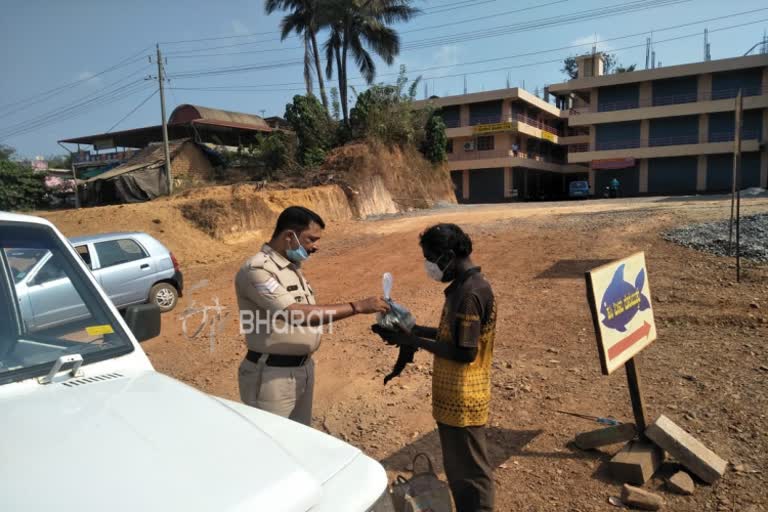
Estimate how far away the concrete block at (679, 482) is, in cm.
321.1
